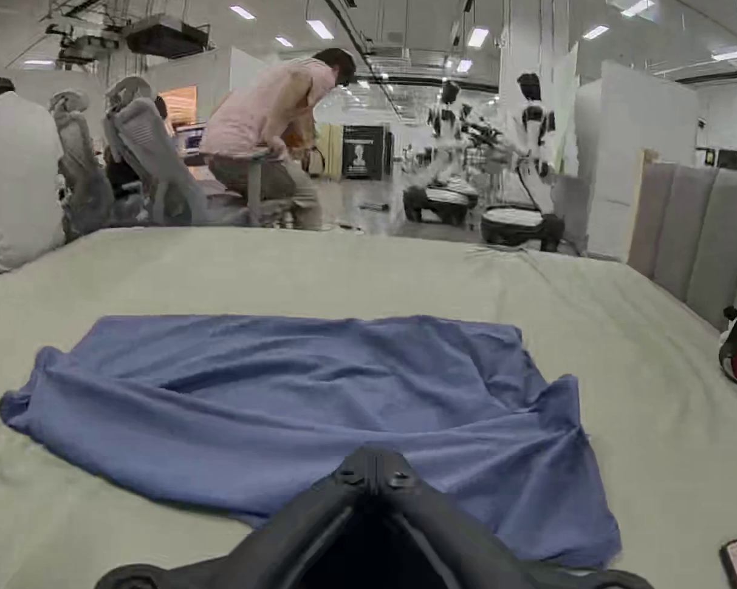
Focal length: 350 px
how far past the point at (653, 477) is the point at (615, 336), depth-wise
[centimetres] Round it. Just the number.
Answer:
25
Distance, the point at (615, 336) to the point at (287, 498) in centimetres? Round it. Just the number.
Answer:
55
What's the straight distance from the point at (411, 77) over to the point at (653, 477) in centimetres? Round it. Just the number.
Answer:
840
How much farther into the scene does the point at (411, 77) lie than the point at (142, 274) in centimetres? Round it. Just the number.
Answer:
617
Okay, the point at (323, 44) versus the point at (287, 498): which one's closer to the camera?
Answer:
point at (287, 498)
